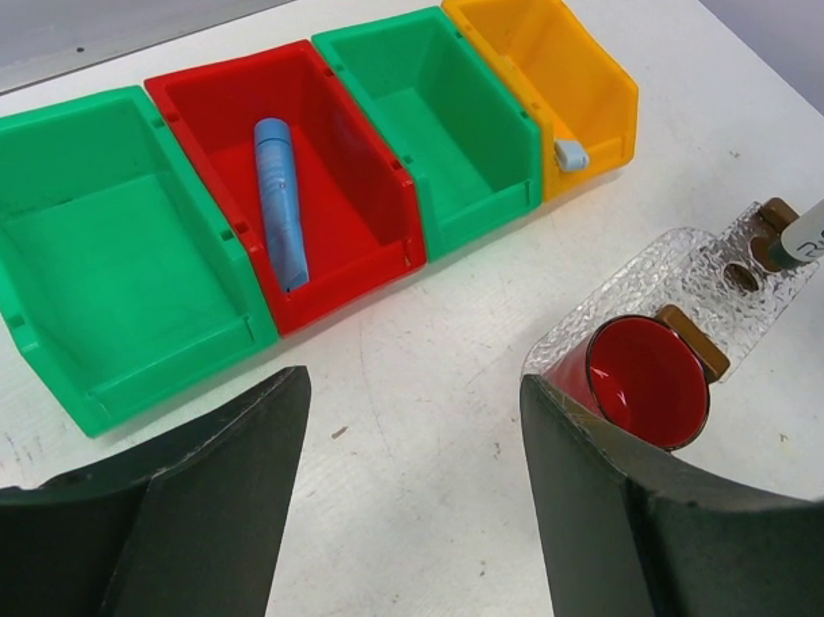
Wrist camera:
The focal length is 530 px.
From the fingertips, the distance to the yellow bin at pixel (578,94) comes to 0.444 m.
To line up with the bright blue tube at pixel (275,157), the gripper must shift left.
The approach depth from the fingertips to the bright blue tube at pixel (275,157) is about 0.258 m.
